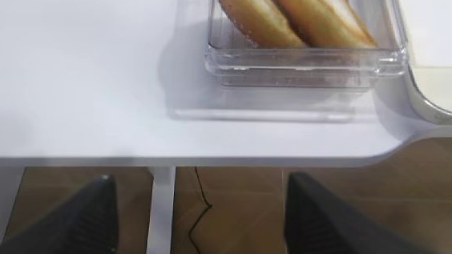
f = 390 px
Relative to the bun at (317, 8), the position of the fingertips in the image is lower.
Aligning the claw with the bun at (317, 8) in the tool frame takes 8 cm right and 5 cm up.
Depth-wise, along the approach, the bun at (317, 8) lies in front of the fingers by 15 cm.
